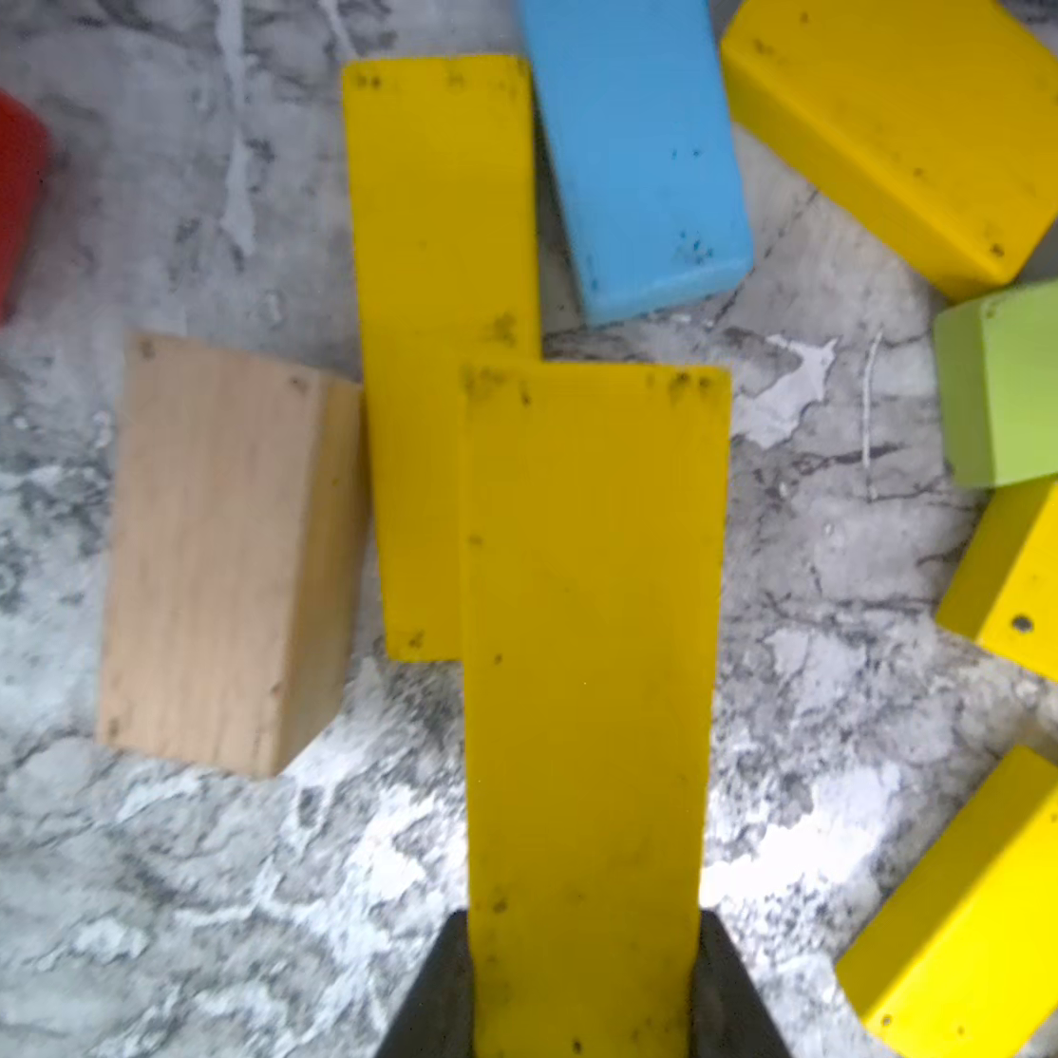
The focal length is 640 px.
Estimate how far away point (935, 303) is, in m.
0.115
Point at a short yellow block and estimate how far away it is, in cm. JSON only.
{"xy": [1038, 876], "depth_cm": 11.7}
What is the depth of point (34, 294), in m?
0.113
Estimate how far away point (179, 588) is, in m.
0.094
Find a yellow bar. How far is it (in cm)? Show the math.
Location: (595, 444)
Edges: (466, 727), (709, 740)
Span in the image = √((709 − 466)² + (740 − 727)²) = 243 px
True span ≈ 2.8 cm
Depth = focal length × true span ÷ span in the image = 640 × 2.8 ÷ 243 = 7.4 cm
